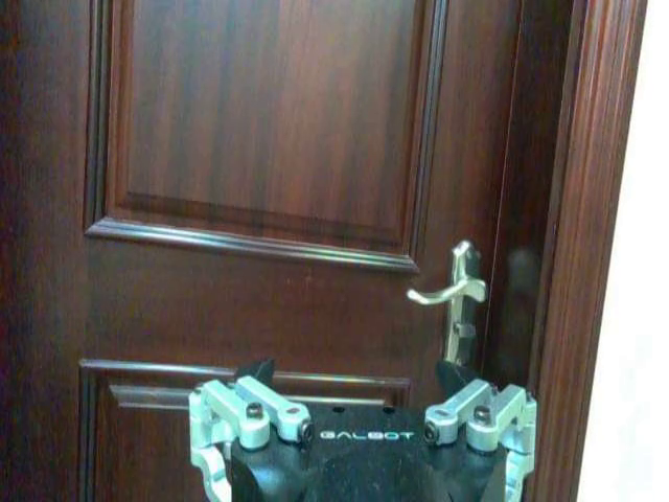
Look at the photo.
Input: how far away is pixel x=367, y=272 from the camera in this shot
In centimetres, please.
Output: 48.6 centimetres
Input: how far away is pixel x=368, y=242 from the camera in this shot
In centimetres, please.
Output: 48.7 centimetres
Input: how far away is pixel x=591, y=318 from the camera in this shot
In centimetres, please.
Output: 41.4 centimetres
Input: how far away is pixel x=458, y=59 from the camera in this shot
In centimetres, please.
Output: 48.6 centimetres
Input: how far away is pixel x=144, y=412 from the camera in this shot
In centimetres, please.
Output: 45.4 centimetres
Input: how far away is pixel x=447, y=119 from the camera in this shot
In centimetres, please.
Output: 49.1 centimetres
